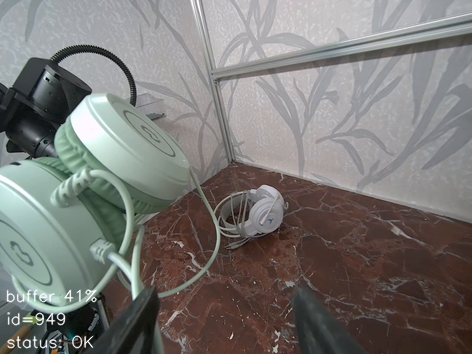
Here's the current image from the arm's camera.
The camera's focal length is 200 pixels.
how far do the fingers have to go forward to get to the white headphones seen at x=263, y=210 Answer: 37.6 centimeters
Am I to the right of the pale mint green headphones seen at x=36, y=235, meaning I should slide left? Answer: yes
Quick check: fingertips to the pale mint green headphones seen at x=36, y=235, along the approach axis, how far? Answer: 2.8 centimeters
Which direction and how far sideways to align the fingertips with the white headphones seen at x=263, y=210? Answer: right by 11.2 centimeters
